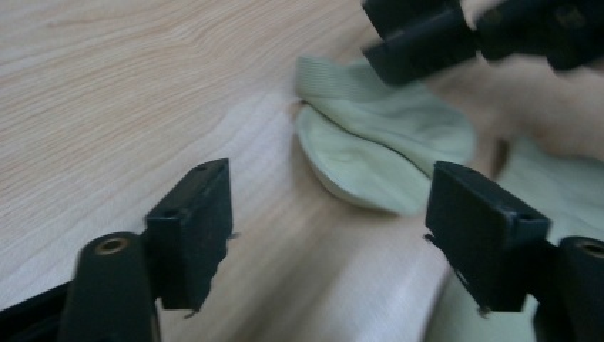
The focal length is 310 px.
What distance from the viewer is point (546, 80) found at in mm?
222

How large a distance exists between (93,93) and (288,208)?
4.23 inches

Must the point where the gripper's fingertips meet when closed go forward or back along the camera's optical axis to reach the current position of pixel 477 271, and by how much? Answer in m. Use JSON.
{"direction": "back", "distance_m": 0.039}

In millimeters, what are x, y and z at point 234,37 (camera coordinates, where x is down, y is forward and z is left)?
(-78, 180, 40)

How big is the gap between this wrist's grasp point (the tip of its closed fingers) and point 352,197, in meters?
0.03

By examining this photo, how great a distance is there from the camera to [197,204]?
2.88 inches

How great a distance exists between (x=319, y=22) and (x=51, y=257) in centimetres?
18.8

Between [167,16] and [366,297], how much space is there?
7.19 inches

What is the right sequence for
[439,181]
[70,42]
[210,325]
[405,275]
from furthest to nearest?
[70,42] → [405,275] → [210,325] → [439,181]

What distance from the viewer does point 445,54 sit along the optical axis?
0.402ft

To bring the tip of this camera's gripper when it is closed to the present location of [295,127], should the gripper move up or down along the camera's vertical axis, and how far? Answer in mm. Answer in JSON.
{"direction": "up", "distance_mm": 30}

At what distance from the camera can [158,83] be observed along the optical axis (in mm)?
155

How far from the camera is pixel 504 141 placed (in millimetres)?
185

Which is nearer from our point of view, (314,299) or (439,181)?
(439,181)

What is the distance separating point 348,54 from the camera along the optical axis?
0.631 feet

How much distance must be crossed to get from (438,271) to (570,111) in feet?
0.54

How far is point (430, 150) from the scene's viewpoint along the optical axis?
0.15 metres

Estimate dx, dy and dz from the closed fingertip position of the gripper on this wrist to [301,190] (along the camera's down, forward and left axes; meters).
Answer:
(0.001, 0.031, 0.010)

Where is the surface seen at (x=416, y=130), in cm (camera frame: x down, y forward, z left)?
(-2.2, 16.3, -6.0)

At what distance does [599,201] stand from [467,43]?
0.13 meters

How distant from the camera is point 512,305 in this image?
0.07m

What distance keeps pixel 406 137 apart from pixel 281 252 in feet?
0.28

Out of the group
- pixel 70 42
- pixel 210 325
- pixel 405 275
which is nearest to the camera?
pixel 210 325

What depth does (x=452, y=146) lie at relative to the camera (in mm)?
162

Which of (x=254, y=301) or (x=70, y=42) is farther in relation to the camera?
(x=70, y=42)

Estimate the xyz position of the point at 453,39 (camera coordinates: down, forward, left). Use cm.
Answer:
(-5.0, 11.6, -5.7)
